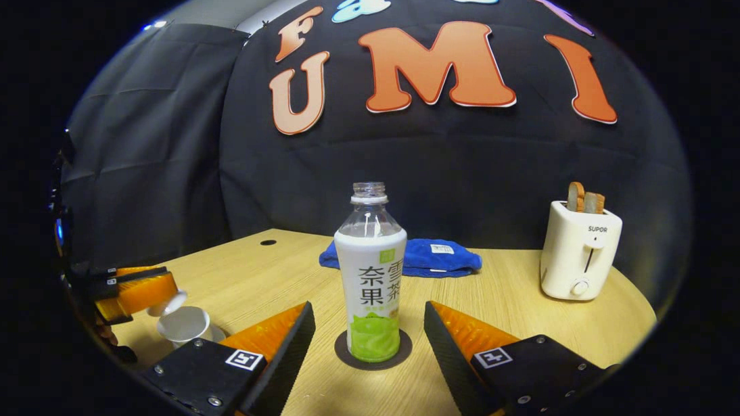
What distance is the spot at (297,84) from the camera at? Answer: approx. 0.520 m
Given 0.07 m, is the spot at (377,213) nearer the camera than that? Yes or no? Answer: no
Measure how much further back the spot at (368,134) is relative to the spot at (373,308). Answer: approx. 0.322 m
